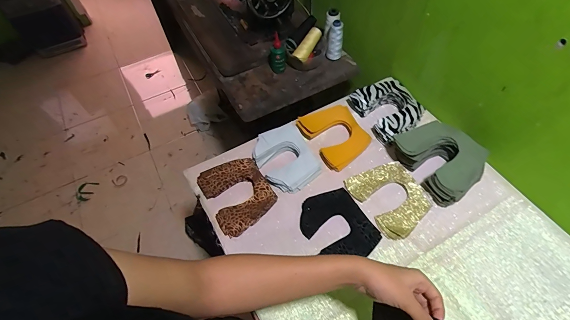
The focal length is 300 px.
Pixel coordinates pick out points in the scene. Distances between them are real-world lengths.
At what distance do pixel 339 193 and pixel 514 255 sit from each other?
13.76 inches

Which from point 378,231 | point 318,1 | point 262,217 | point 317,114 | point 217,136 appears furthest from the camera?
point 217,136

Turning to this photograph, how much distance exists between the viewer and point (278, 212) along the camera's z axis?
25.72 inches

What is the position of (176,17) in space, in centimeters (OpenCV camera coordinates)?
(-40.9, -54.0, 115.1)

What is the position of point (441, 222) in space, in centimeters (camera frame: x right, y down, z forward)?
(32.4, 13.0, 62.8)

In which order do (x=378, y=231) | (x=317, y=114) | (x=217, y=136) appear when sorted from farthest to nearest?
(x=217, y=136)
(x=317, y=114)
(x=378, y=231)

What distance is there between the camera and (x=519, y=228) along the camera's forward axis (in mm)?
614

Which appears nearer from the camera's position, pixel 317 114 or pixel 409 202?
pixel 409 202

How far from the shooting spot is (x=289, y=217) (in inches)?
25.24

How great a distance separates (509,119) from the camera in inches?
24.22

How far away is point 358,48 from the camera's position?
0.933 metres

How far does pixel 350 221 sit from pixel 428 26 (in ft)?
1.592

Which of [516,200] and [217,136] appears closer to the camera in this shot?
[516,200]

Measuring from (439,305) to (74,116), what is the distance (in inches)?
88.68

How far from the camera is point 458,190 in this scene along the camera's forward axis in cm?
59.9

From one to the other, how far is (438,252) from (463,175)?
162mm

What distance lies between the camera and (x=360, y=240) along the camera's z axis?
59.4cm

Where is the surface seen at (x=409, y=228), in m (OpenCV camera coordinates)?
(0.249, 0.137, 0.607)

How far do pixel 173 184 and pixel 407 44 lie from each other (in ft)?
4.272

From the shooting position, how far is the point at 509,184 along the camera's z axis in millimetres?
666

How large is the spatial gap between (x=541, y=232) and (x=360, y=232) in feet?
1.197

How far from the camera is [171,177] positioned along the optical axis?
1.638m

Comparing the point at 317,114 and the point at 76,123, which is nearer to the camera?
the point at 317,114
